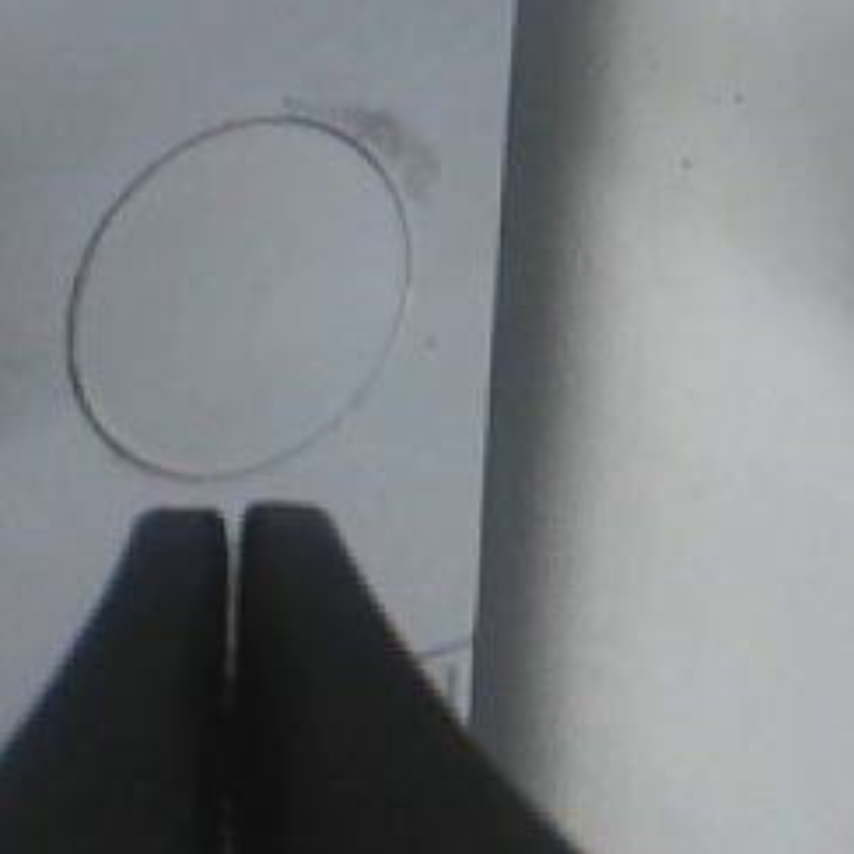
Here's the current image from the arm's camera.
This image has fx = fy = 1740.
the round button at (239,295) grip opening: 36 mm
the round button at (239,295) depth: 159 mm
